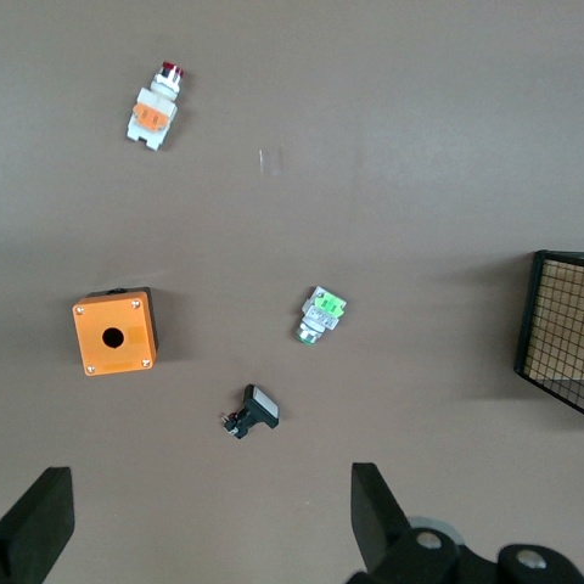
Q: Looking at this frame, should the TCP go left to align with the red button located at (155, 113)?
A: Yes.
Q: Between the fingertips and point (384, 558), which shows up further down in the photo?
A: In the photo, point (384, 558) appears further down.
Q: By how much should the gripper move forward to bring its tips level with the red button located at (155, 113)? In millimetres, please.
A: The red button located at (155, 113) is 336 mm ahead.
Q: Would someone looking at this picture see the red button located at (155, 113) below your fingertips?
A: No.
